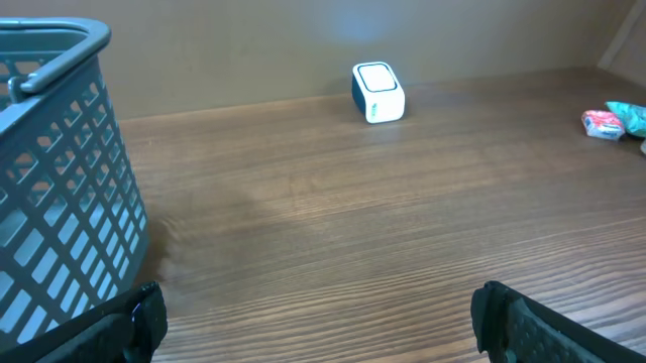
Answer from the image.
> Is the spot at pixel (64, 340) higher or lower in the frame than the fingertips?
In the frame, the spot at pixel (64, 340) appears lower than the fingertips.
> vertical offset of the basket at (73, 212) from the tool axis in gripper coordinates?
It's 72 mm down.
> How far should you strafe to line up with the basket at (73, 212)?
Maybe 214 mm to the left.
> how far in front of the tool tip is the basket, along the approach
166 mm along the approach axis.
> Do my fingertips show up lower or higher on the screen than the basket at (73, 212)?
In the frame, the fingertips appear lower than the basket at (73, 212).
